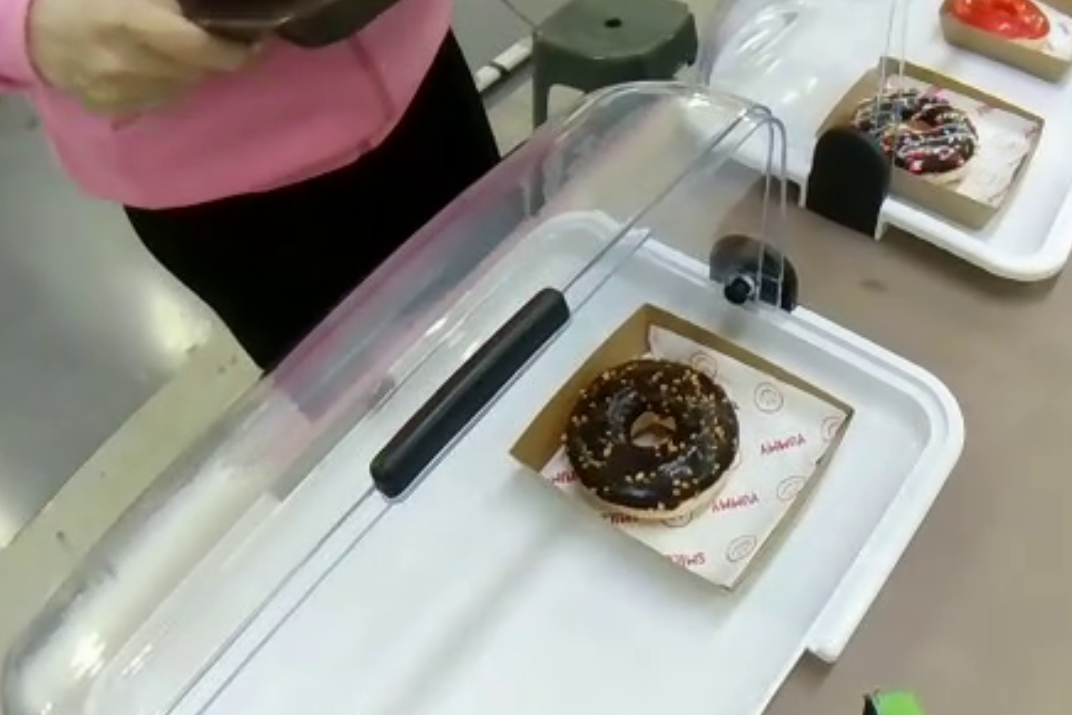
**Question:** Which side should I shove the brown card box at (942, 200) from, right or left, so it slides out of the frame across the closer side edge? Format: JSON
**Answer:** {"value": "left"}

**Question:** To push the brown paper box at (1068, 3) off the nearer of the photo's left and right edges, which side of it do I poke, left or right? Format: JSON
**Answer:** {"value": "left"}

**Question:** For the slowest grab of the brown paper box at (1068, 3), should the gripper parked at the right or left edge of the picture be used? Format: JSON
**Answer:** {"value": "left"}

